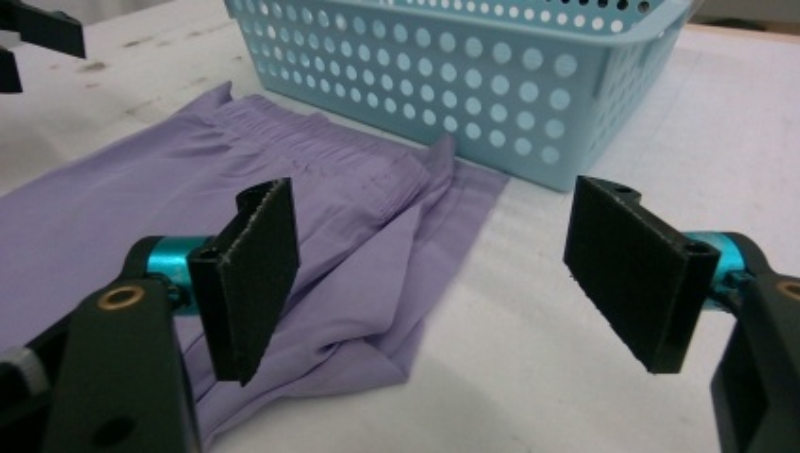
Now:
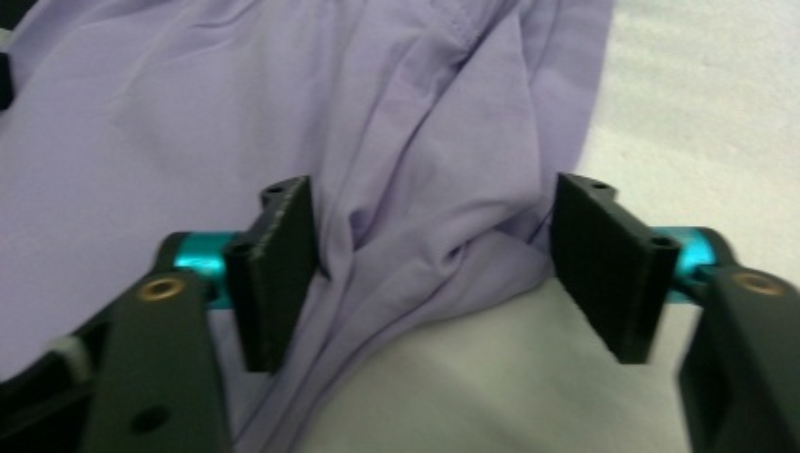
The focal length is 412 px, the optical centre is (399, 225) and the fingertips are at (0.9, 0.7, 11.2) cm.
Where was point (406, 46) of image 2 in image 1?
[337, 209]
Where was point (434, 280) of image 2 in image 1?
[308, 362]
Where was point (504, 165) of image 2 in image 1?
[374, 299]
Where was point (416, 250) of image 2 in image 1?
[301, 339]
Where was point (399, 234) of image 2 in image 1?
[295, 328]
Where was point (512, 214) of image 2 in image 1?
[372, 332]
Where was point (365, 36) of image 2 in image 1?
[314, 199]
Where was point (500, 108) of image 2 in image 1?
[386, 264]
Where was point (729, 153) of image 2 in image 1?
[535, 315]
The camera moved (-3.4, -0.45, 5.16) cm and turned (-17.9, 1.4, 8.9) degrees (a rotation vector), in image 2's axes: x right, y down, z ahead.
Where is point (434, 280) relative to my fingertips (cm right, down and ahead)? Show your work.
Match in image 1: (308, 362)
Lens distortion: small
Without the rotation = (308, 362) rotated by (17.9, -1.4, -8.9) degrees = (314, 242)
Shift in x = 314 - 434 = -120 px
Pixels from centre = 314 - 399 = -85 px
Depth = (focal length * move right - pixels from centre * move ahead) / shift = (412 * (-3.4) - (-85) * 5.16) / (-120) = (-1400.8 - (-438.6)) / (-120) = -962.2 / (-120) = 8.0 cm
Right of the camera = (x - centre x) * depth / focal length = (434 - 399) * 8.0 / 412 = 0.7 cm
Down from the camera = (y - centre y) * depth / focal length = (280 - 225) * 8.0 / 412 = 1.1 cm
Offset = (right, down, depth) - fingertips = (0.7, 1.1, 8.0) - (0.9, 0.7, 11.2) = (-0.2, 0.4, -3.2) cm
Between the fingers? maybe
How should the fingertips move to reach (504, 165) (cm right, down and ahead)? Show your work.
Match in image 1: (374, 299)
Lens distortion: small
Without the rotation = (374, 299) rotated by (17.9, -1.4, -8.9) degrees = (366, 173)
Shift in x = 366 - 504 = -138 px
Pixels from centre = 366 - 399 = -33 px
Depth = (focal length * move right - pixels from centre * move ahead) / shift = (412 * (-3.4) - (-33) * 5.16) / (-138) = (-1400.8 - (-170.28)) / (-138) = -1230.52 / (-138) = 8.9 cm
Right of the camera = (x - centre x) * depth / focal length = (504 - 399) * 8.9 / 412 = 2.3 cm
Down from the camera = (y - centre y) * depth / focal length = (165 - 225) * 8.9 / 412 = -1.3 cm
Offset = (right, down, depth) - fingertips = (2.3, -1.3, 8.9) - (0.9, 0.7, 11.2) = (1.4, -2.0, -2.3) cm
Between the fingers? no
